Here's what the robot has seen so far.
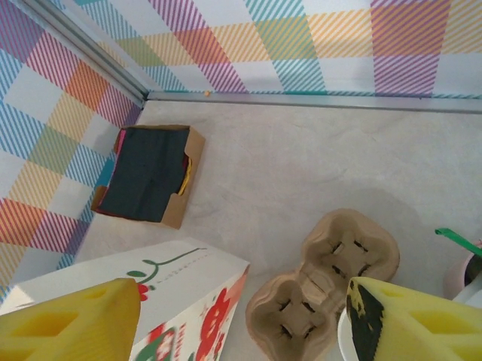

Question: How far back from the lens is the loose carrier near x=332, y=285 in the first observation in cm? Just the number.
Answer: 36.2

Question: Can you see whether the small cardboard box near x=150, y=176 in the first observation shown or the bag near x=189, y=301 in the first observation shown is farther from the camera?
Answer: small cardboard box

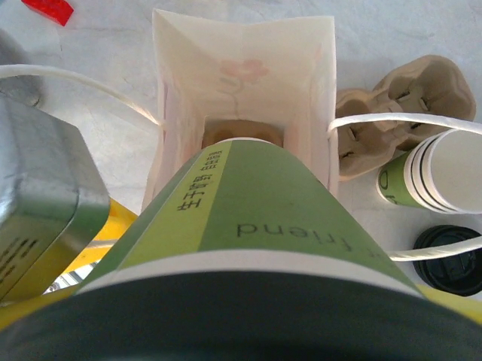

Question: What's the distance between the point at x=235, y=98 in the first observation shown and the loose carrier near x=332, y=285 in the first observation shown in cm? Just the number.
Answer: 45.7

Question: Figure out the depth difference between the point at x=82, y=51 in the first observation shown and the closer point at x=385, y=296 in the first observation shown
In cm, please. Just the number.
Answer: 59.7

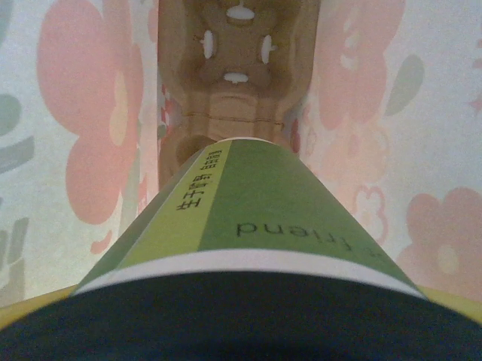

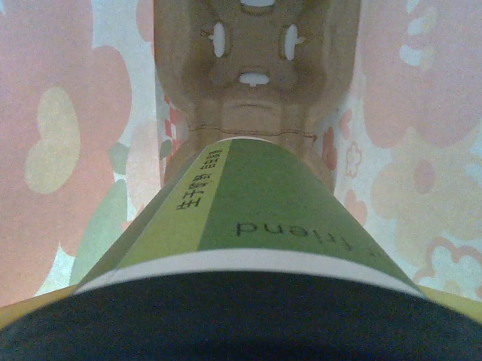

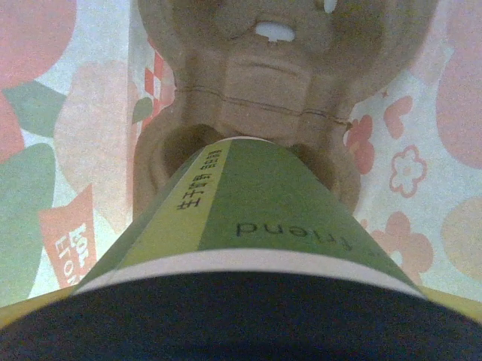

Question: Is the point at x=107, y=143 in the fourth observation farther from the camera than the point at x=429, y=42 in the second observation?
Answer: no

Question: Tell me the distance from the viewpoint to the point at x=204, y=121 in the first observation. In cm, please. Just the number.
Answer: 66.7

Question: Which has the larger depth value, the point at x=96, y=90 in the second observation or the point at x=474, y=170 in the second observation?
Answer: point at x=96, y=90 in the second observation

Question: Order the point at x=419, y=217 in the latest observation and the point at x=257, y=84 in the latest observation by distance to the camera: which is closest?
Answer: point at x=257, y=84 in the latest observation

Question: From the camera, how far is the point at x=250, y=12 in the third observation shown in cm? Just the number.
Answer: 23.3

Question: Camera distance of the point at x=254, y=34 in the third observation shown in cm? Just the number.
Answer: 23.9

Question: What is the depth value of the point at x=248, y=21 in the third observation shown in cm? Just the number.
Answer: 23.5

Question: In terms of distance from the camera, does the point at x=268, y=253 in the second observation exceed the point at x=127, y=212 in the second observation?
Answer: no

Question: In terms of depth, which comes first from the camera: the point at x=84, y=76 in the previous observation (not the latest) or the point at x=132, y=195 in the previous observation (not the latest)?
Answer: point at x=84, y=76 in the previous observation (not the latest)

